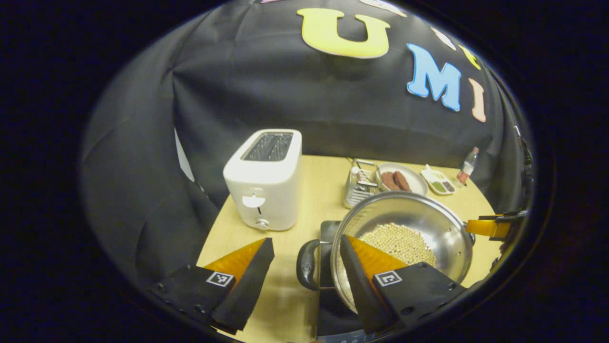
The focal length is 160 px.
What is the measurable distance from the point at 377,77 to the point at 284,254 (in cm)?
70.2

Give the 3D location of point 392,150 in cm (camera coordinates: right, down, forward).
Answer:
(40.7, -11.7, 61.2)

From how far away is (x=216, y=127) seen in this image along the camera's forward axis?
568 millimetres

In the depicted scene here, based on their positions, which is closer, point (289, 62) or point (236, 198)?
point (236, 198)

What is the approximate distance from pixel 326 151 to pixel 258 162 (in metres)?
0.421

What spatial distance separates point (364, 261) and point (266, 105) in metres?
0.598

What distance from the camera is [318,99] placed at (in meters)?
0.503

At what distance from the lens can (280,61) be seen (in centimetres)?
40.7

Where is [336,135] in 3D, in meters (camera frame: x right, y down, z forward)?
(0.131, -0.173, 0.591)

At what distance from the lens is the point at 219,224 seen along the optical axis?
1.153 ft

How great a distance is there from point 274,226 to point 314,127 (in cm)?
44.0

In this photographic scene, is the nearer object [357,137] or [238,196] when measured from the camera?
[238,196]

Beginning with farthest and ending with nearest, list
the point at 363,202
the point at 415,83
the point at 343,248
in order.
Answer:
the point at 415,83, the point at 363,202, the point at 343,248

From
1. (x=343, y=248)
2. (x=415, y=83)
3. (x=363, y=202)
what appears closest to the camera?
(x=343, y=248)

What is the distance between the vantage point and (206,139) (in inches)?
23.69

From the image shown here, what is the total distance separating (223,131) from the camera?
1.919 feet

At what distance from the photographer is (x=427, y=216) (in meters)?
0.227

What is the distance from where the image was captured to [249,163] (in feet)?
0.874

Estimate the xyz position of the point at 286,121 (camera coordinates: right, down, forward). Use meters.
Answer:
(-0.070, -0.231, 0.562)

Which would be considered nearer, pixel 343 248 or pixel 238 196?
pixel 343 248

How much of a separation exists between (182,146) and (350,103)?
854mm

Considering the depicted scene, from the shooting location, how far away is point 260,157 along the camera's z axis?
0.305 m

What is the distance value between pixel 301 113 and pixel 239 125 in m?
0.265
